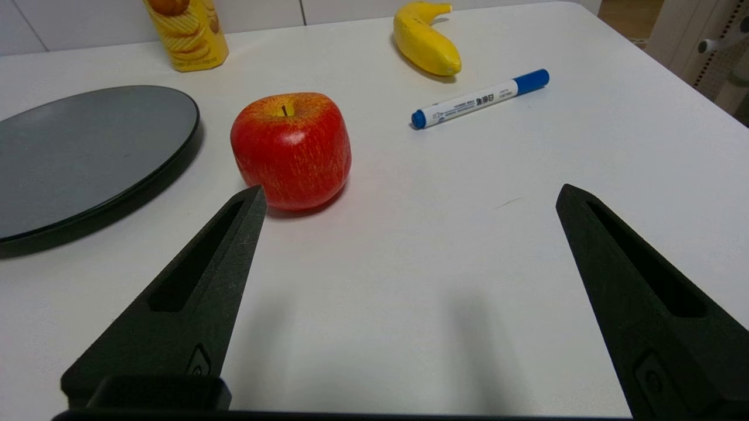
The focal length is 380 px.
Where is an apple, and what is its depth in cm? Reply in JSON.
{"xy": [291, 149], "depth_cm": 22.4}
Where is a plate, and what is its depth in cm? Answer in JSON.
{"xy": [82, 155], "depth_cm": 31.8}
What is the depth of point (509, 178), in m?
0.275
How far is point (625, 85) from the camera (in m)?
0.361
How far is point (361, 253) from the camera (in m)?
0.235
